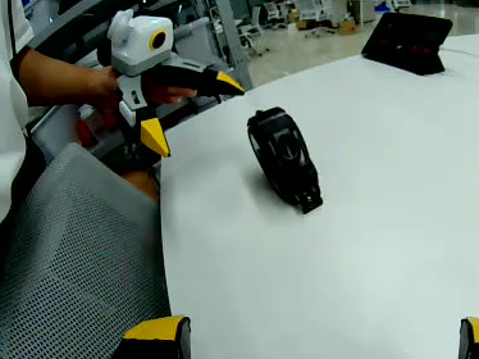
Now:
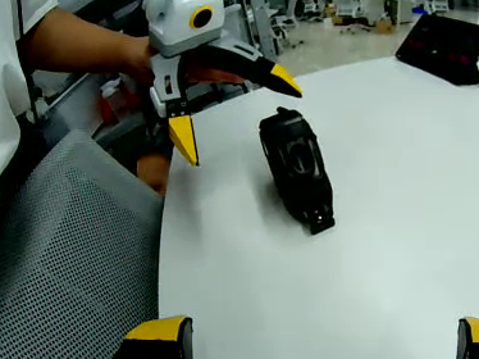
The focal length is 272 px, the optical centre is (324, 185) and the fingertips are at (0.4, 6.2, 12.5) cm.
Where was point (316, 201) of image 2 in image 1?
[305, 185]
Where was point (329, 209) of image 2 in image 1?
[316, 190]
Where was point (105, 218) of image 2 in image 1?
[108, 226]
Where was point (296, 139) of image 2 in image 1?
[282, 130]
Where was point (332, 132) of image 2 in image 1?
[311, 127]
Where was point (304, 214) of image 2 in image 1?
[295, 197]
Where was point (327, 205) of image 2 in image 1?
[314, 187]
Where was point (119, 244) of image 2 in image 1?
[123, 250]
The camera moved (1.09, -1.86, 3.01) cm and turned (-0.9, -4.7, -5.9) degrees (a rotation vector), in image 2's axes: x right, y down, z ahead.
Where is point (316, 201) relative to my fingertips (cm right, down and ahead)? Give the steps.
Match in image 1: (305, 185)
Lens distortion: small
Without the rotation = (305, 185) rotated by (0.9, 4.7, 5.9) degrees = (328, 180)
Shift in y = 180 − 201 = -21 px
Pixels from centre = 180 − 185 = -5 px
Depth = (focal length × move down − pixels from centre × move ahead) ÷ shift = (272 × (-1.86) − (-5) × 3.01) ÷ (-21) = (-505.92 − (-15.05)) ÷ (-21) = -490.87 ÷ (-21) = 23.4 cm
Right of the camera = (x − centre x) × depth ÷ focal length = (316 − 324) × 23.4 ÷ 272 = -0.7 cm
Down from the camera = (y − centre y) × depth ÷ focal length = (201 − 185) × 23.4 ÷ 272 = 1.4 cm
From the fingertips = (right, down, depth) − fingertips = (-0.7, 1.4, 23.4) − (0.4, 6.2, 12.5) = (-1.1, -4.8, 10.9) cm
Between the fingers? no
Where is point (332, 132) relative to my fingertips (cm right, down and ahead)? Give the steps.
Match in image 1: (311, 127)
Lens distortion: small
Without the rotation = (311, 127) rotated by (0.9, 4.7, 5.9) degrees = (340, 123)
Shift in y = 123 − 132 = -9 px, too small to triangulate
Depth ≈ 34.7 cm
Right of the camera = (x − centre x) × depth ÷ focal length = (332 − 324) × 34.7 ÷ 272 = 1.0 cm
Down from the camera = (y − centre y) × depth ÷ focal length = (132 − 185) × 34.7 ÷ 272 = -6.8 cm
From the fingertips = (right, down, depth) − fingertips = (1.0, -6.8, 34.7) − (0.4, 6.2, 12.5) = (0.6, -13.0, 22.2) cm
Between the fingers? no
